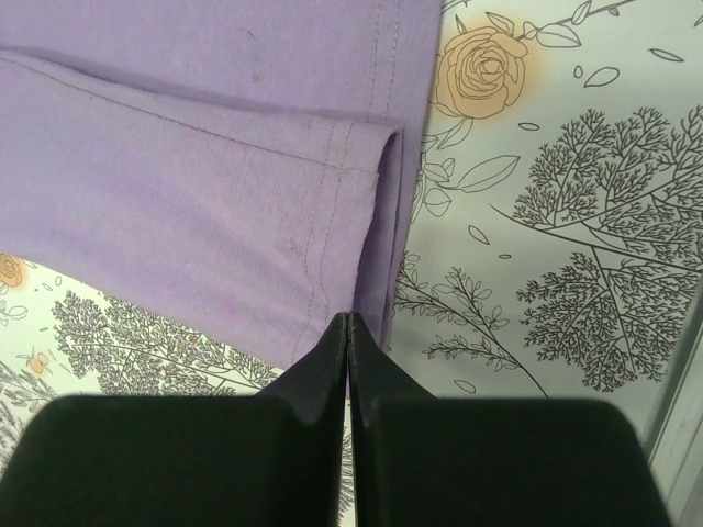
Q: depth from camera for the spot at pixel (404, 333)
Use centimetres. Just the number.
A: 16.7
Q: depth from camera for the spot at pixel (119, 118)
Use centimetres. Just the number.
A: 18.3
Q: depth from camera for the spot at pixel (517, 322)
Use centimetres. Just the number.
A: 15.0
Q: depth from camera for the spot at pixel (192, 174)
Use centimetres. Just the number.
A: 17.4
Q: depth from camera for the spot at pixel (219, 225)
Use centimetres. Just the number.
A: 17.8
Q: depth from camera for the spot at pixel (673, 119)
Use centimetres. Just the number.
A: 11.8
